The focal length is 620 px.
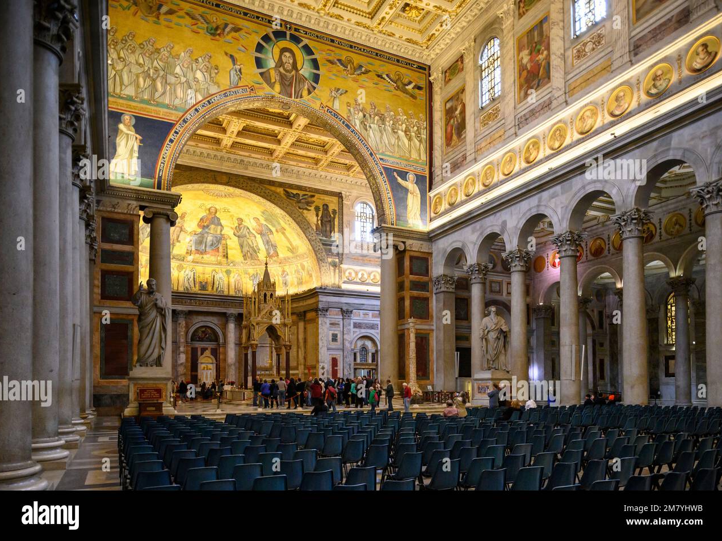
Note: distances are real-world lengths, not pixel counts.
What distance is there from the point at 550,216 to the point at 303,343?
2297 cm

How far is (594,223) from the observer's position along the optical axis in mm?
34195

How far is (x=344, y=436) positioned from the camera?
10672 mm

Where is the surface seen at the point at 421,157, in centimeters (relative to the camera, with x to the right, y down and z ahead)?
(319, -594, 3246)

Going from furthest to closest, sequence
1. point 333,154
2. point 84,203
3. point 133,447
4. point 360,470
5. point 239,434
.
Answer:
point 333,154 → point 84,203 → point 239,434 → point 133,447 → point 360,470

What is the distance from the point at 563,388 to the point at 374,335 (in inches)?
842

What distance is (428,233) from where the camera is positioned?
31884mm

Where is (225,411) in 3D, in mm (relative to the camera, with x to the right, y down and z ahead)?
(-5463, 5714, 24870)

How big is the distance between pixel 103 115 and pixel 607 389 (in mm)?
32010

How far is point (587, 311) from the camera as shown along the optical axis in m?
38.2

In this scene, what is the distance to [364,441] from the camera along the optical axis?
10.0m

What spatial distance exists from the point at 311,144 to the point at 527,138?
16435mm

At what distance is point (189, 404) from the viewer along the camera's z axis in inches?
1360

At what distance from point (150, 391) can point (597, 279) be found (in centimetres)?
2758

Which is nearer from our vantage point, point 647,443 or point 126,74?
point 647,443

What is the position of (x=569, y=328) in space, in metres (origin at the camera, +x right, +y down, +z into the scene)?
(7.81, 2.16, 23.06)

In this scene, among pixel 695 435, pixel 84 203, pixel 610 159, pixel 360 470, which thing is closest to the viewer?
pixel 360 470

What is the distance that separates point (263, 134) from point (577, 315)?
860 inches

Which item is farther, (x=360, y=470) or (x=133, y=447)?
(x=133, y=447)

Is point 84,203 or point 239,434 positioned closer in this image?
point 239,434

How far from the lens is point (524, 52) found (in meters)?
26.0

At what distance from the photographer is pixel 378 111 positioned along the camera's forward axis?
31326 mm

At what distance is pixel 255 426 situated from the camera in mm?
13364
